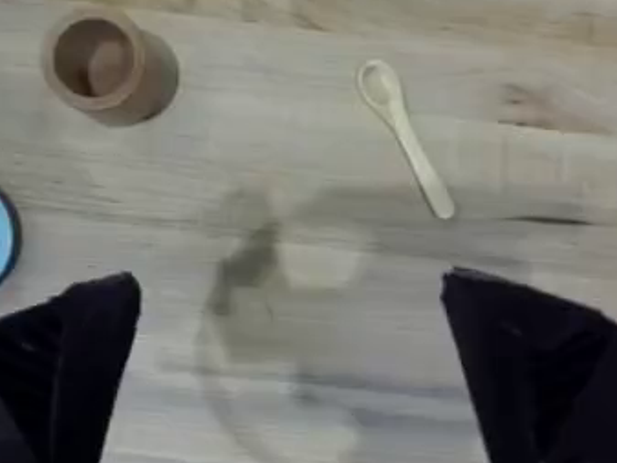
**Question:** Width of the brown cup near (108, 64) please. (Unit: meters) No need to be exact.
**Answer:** 0.05 meters

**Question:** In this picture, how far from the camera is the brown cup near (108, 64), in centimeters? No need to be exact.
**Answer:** 41 centimeters

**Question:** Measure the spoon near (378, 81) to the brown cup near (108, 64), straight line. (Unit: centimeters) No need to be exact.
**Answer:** 17 centimeters

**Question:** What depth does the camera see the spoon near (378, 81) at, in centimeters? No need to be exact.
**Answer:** 43 centimeters

